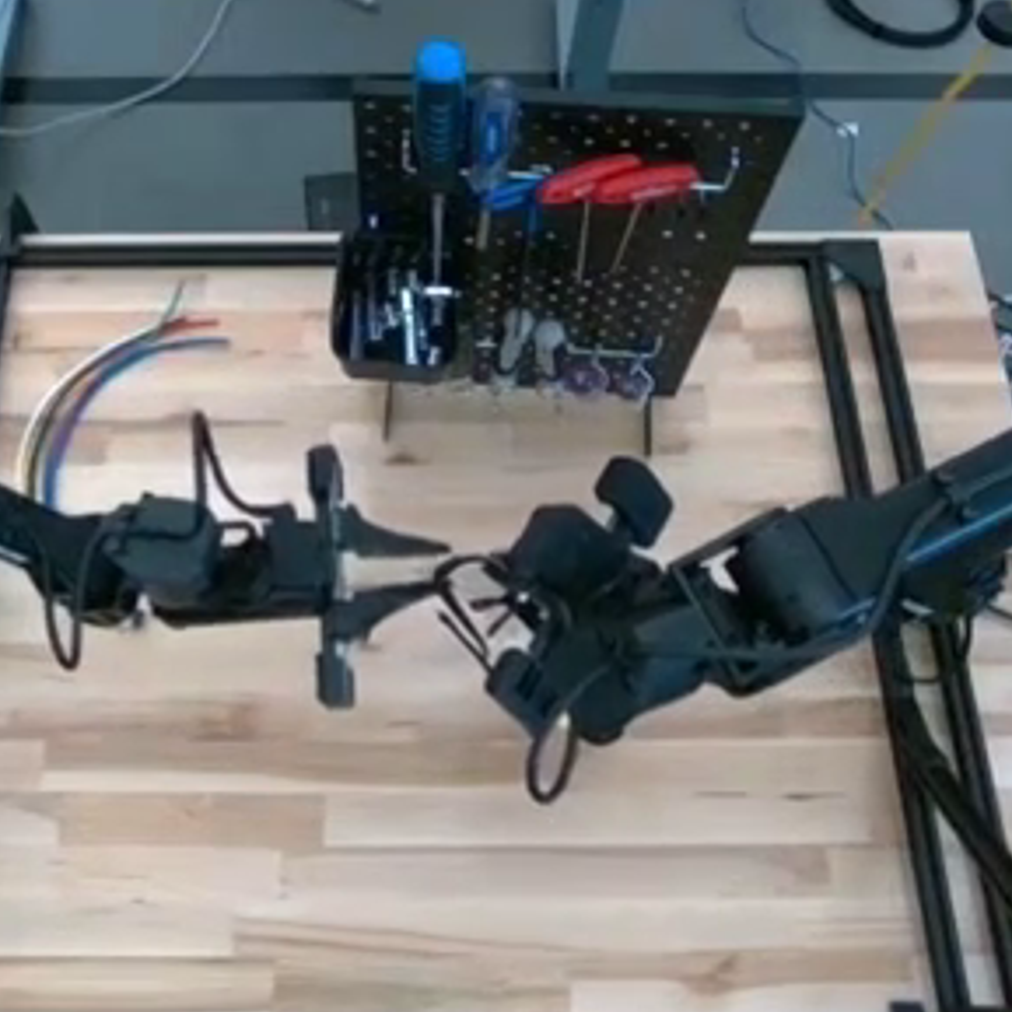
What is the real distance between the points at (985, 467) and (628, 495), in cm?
20.9
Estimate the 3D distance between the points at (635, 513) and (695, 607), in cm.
13.3
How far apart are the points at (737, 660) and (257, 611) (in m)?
0.333
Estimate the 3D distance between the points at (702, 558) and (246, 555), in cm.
31.5
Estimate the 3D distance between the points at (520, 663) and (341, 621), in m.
0.139
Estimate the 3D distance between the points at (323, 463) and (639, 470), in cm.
21.8
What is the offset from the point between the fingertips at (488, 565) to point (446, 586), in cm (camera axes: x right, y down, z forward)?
-3.1, 1.3, -1.2
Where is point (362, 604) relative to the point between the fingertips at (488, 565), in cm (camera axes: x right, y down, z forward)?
-8.9, 2.2, -2.9
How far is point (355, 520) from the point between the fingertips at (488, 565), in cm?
10.1
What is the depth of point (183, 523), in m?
0.716
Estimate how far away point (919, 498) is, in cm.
60.3
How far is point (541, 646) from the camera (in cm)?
70.8
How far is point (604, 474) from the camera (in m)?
0.742
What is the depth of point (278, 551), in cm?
72.0
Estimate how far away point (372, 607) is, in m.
0.770
